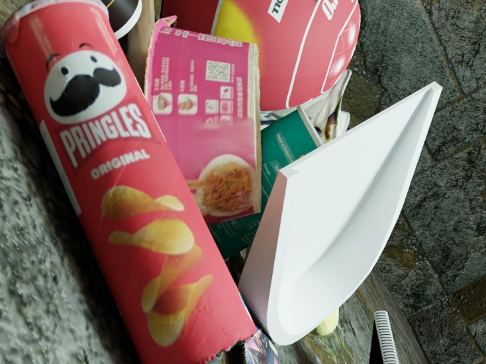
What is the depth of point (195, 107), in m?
0.456
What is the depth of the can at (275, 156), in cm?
60.8
